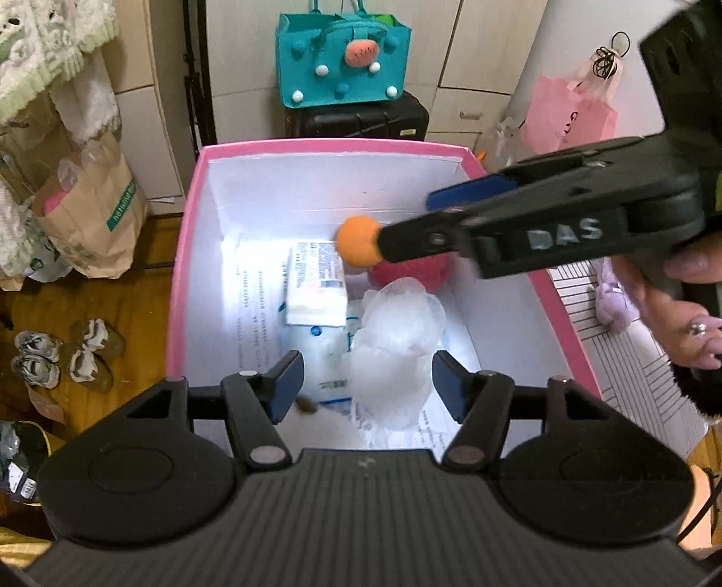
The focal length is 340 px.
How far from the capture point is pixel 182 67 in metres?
0.82

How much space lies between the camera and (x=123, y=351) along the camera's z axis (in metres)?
0.81

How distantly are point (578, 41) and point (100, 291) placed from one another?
177.7 centimetres

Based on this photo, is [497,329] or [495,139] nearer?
[497,329]

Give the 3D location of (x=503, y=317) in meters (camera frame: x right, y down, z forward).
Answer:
(0.098, 0.027, 0.223)

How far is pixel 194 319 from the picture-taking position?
0.518 feet

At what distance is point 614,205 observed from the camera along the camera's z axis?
6.9 centimetres

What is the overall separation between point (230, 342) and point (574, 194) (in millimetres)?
233

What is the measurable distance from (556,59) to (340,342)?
116.4 centimetres

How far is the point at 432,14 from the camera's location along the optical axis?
2.351ft

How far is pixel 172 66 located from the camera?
756mm

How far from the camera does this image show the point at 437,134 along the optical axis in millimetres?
1126

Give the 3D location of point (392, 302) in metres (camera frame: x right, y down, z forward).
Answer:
(0.016, 0.013, 0.190)

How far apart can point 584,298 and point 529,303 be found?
197mm

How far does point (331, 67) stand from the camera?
2.042ft

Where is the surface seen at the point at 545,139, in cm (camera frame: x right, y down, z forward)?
(56.6, -43.4, 87.4)

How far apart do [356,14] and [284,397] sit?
2.898 feet

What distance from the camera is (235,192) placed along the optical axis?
0.778ft

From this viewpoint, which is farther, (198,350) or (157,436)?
(198,350)

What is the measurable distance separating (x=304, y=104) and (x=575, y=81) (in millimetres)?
792

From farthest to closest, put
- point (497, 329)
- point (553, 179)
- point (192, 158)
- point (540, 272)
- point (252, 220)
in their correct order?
point (192, 158), point (252, 220), point (497, 329), point (540, 272), point (553, 179)

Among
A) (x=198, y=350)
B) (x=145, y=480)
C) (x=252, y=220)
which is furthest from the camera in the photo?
(x=252, y=220)

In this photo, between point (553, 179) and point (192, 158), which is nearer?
point (553, 179)
